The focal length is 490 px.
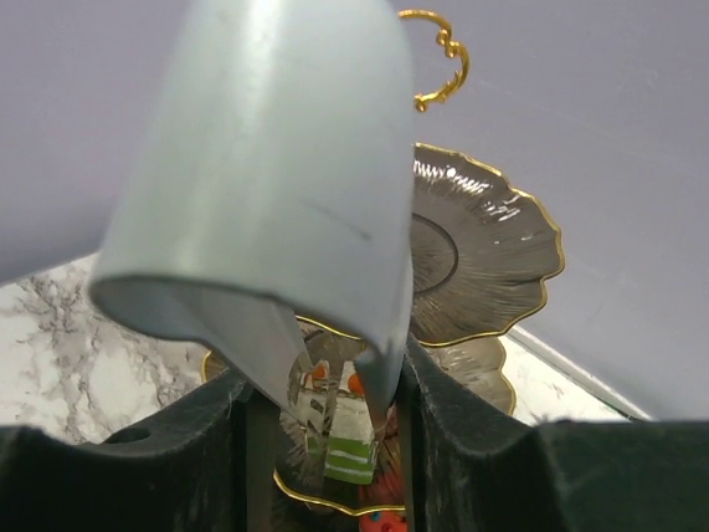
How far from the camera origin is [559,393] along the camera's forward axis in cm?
50.1

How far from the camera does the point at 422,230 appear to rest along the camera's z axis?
28.1cm

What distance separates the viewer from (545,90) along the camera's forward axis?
0.462 m

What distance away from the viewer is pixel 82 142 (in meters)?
0.556

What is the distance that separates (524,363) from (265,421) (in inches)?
18.68

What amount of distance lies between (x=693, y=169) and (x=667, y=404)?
0.239 metres

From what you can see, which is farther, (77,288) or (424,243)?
(77,288)

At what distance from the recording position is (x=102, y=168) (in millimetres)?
588

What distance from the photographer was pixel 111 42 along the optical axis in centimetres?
52.8

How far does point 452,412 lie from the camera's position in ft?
0.266

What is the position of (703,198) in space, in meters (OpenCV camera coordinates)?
(0.293, -0.057, 0.400)

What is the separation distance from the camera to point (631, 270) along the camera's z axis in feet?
1.520

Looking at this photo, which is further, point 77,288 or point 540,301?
point 77,288

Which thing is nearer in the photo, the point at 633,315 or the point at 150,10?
the point at 633,315

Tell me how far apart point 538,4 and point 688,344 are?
1.130ft

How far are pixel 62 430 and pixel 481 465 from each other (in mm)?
458

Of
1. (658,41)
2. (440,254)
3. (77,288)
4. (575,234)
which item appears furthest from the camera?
(77,288)

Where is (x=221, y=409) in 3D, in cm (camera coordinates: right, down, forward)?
(-2.4, 2.6, 8.6)

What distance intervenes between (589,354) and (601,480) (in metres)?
0.557

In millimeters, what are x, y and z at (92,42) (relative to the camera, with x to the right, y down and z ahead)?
(-274, -233, 515)

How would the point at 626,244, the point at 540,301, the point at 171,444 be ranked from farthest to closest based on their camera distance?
the point at 626,244
the point at 540,301
the point at 171,444

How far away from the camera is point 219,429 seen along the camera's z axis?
0.081 metres

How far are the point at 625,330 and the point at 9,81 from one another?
26.00 inches
